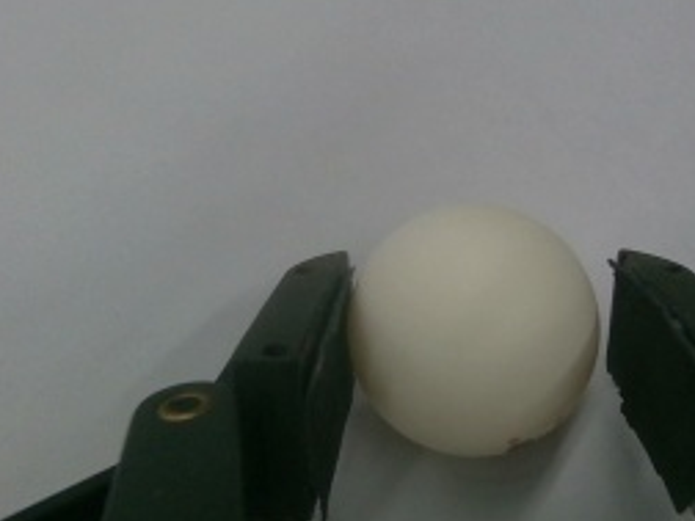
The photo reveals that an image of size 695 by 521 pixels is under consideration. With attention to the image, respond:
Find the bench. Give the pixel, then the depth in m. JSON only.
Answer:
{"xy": [117, 97], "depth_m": 0.157}

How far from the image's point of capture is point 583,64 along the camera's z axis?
0.548 ft

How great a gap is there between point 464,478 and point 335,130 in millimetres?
89

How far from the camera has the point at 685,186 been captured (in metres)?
0.14

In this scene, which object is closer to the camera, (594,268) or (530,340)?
(530,340)

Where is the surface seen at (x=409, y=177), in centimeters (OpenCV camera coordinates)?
(1.5, -2.0, 14.2)

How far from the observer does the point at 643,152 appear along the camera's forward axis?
14.7 centimetres

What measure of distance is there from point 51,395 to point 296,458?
0.213 feet

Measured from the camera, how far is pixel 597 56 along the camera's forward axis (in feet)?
0.56

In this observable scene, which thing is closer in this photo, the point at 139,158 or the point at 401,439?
the point at 401,439

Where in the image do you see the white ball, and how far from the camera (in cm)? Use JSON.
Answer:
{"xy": [475, 329], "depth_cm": 6.9}

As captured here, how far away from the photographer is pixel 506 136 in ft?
0.49

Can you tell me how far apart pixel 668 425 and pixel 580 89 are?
117 millimetres

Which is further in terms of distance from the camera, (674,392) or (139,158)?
(139,158)

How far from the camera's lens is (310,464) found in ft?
0.22

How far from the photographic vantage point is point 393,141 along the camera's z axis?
14.9 centimetres

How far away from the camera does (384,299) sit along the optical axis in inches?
3.00

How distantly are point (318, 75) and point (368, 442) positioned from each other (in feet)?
0.33

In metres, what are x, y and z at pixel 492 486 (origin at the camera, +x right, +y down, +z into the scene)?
(0.025, 0.039, 0.101)
